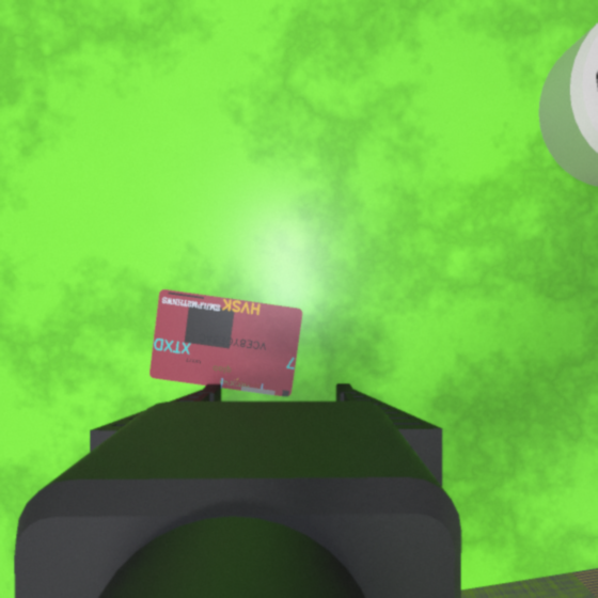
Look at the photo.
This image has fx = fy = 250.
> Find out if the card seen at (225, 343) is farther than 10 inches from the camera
No.
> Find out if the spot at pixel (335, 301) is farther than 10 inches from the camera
No.
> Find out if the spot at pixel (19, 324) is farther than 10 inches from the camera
No.
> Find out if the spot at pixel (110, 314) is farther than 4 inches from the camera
Yes.
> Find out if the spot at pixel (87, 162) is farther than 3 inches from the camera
Yes.
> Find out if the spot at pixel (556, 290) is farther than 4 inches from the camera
Yes.
